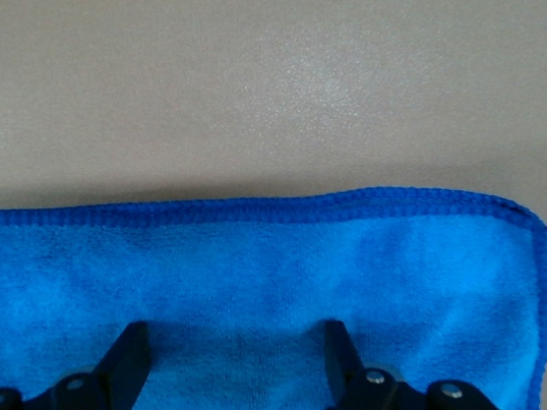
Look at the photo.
Operator: Need depth of the point at (40, 152) from the camera.
A. 0.138 metres
B. 0.069 metres
Robot: A
Operator: Measure how far the point at (40, 152) and the point at (413, 90) are from each other.
A. 0.140 metres
B. 0.098 metres
Robot: A
Operator: What's the range from the camera to the point at (517, 240)?
A. 0.050 metres
B. 0.071 metres
C. 0.101 metres
D. 0.143 metres
Robot: D
Operator: How far would I have to move to get from the point at (28, 308) to the point at (517, 240) in a straight line?
A. 0.125 metres
B. 0.186 metres
C. 0.409 metres
D. 0.276 metres
Robot: B
Operator: The point at (150, 22) is how far from the camera?
A. 0.132 metres
B. 0.190 metres
Robot: A
Operator: How far from the camera would you say the point at (28, 308) is?
A. 0.087 metres
B. 0.142 metres
Robot: B
Operator: Can you tell how far the point at (28, 116) is from the camera?
A. 0.066 metres
B. 0.135 metres
C. 0.032 metres
Robot: B
Operator: How far are the point at (497, 115) and the point at (28, 116) from each other?
A. 0.174 metres
B. 0.099 metres
Robot: A
